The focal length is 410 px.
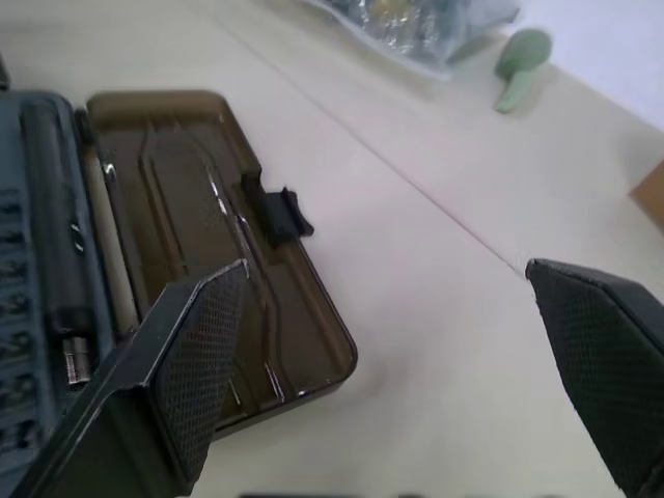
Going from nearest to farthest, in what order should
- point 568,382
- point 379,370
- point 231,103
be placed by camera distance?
point 568,382 < point 379,370 < point 231,103

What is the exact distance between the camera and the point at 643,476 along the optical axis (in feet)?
0.211

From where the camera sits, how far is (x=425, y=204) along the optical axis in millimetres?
277

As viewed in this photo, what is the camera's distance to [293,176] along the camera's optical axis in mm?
254

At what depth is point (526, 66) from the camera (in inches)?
18.07

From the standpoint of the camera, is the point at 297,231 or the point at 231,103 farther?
the point at 231,103

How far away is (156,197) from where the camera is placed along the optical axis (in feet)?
0.698

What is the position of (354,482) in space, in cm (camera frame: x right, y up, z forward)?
(0.9, -8.8, 15.0)

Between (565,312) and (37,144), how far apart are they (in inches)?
8.99

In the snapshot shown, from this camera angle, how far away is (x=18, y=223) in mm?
170

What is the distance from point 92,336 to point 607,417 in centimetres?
15.5

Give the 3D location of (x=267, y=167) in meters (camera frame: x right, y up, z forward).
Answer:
(-0.039, 0.050, 0.253)

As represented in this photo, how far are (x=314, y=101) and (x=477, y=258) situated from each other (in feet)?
0.576

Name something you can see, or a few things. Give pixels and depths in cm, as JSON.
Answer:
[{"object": "black latch", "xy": [278, 213], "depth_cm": 22.7}]

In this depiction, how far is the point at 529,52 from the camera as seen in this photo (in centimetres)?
45.4

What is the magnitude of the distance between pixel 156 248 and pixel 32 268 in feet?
0.162

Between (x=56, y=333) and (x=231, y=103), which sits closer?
(x=56, y=333)

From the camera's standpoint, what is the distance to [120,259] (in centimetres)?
18.5
